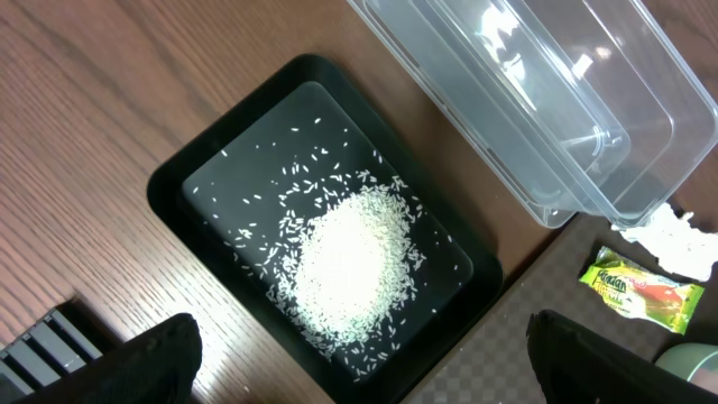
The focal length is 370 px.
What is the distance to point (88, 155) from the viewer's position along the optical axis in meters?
0.312

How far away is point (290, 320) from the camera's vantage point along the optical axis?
0.332 m

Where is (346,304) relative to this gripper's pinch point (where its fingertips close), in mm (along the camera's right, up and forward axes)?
(-14, -61, 245)

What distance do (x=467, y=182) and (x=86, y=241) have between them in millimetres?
350

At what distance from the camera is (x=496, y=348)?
36.1cm

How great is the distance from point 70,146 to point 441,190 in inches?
12.98

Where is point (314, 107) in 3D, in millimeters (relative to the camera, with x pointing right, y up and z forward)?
(-44, 89, 338)

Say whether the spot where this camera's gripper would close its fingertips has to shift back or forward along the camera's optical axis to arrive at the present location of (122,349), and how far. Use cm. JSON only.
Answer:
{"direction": "back", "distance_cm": 2.5}

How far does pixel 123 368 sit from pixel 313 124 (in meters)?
0.291

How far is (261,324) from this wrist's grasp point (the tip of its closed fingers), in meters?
0.244

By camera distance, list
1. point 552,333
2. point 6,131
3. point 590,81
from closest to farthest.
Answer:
point 552,333, point 6,131, point 590,81

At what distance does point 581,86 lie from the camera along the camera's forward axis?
37.5cm

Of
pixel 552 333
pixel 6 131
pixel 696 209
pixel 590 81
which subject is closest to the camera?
pixel 552 333

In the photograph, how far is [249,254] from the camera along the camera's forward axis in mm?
327

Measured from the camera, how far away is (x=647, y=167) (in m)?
0.311

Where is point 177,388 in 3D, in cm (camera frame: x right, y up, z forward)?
(-4.3, -4.4, 8.4)

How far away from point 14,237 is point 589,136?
1.798ft

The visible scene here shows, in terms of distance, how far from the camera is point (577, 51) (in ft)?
1.165

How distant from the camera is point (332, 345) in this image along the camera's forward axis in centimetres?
33.8

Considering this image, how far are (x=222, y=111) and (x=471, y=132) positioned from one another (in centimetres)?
23.7

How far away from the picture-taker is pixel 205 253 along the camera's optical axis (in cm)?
32.0

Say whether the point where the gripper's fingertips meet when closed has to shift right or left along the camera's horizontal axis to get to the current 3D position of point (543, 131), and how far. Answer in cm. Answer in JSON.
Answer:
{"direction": "right", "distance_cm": 13.5}

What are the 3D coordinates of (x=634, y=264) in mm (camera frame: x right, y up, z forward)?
(287, -65, 380)

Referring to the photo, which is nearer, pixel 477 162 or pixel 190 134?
pixel 190 134

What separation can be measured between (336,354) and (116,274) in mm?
206

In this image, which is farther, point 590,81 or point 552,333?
point 590,81

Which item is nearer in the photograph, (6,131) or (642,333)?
(6,131)
